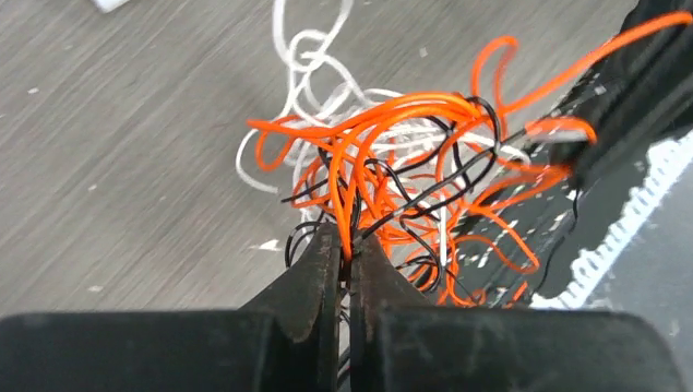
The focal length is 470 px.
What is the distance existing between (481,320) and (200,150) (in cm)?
32.4

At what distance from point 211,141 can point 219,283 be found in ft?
0.337

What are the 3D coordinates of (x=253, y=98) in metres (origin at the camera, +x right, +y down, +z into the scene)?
(-0.067, -0.071, 0.342)

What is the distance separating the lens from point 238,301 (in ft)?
1.147

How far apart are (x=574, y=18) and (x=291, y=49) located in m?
0.249

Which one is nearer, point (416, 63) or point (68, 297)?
point (68, 297)

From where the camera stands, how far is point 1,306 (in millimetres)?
313

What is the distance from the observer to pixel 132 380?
32 mm

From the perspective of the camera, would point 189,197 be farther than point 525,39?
No

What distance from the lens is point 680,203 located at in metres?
0.435

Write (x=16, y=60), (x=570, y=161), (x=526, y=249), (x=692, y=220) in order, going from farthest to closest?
1. (x=692, y=220)
2. (x=526, y=249)
3. (x=16, y=60)
4. (x=570, y=161)

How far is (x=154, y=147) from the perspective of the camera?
328 mm

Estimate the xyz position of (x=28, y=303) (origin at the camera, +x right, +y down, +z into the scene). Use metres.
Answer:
(-0.212, 0.071, 0.317)

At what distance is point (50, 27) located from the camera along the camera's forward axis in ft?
1.009

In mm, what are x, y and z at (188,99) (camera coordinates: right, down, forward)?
(-112, -68, 331)

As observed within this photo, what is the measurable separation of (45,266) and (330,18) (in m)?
0.265

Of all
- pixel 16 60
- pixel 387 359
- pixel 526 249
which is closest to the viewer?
pixel 387 359

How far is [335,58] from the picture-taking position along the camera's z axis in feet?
1.160

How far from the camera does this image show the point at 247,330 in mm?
36

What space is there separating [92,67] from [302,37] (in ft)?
0.479

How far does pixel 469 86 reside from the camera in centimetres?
38.0

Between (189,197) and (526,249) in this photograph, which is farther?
(526,249)

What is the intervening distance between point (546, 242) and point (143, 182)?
0.326m
